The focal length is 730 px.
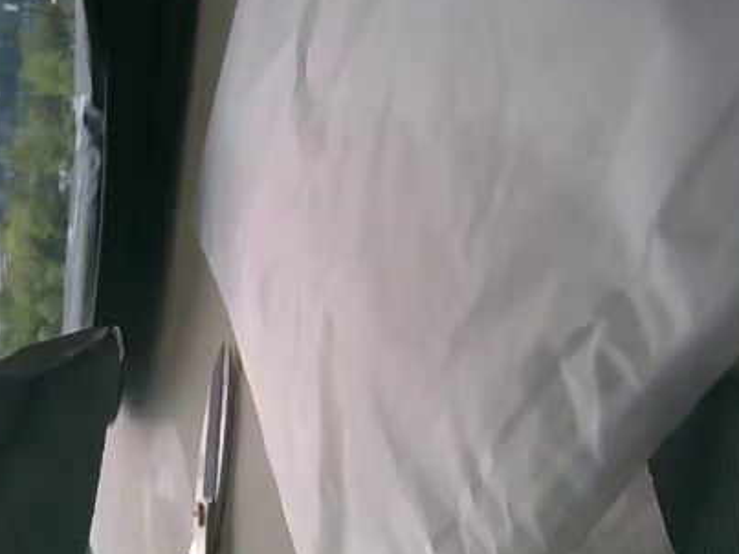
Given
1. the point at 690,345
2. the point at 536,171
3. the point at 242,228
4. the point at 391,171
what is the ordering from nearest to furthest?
the point at 690,345 < the point at 536,171 < the point at 391,171 < the point at 242,228

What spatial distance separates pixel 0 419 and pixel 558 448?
0.062 metres

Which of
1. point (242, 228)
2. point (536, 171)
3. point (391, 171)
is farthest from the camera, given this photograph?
point (242, 228)

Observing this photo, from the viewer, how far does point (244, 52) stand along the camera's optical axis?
0.248 m

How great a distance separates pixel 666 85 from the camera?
8.4 cm

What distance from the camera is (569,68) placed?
101 millimetres

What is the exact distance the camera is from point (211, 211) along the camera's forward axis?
280 millimetres

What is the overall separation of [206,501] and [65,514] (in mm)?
205

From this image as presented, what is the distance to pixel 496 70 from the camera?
11.7 centimetres

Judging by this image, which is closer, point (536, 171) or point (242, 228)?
point (536, 171)

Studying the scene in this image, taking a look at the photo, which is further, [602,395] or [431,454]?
[431,454]

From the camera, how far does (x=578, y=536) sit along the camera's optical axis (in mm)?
86

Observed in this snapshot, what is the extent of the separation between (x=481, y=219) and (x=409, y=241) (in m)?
0.024

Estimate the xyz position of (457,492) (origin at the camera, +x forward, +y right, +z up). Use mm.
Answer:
(110, 13, -33)

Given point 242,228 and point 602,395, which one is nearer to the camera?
point 602,395

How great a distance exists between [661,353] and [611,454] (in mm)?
13

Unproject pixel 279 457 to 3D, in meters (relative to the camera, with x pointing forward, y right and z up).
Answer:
(0.195, -0.025, -0.049)

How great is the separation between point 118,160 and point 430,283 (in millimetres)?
238

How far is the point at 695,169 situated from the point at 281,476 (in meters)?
0.145

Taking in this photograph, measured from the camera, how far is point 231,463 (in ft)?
0.852

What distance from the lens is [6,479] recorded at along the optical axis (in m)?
0.061

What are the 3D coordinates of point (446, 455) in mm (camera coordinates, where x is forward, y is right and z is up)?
(116, 12, -29)

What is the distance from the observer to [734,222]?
0.076 metres
